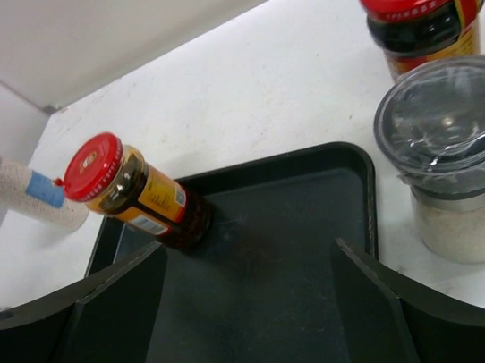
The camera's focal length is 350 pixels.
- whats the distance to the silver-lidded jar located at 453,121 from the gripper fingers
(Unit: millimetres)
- 102 millimetres
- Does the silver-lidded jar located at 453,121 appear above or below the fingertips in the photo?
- above
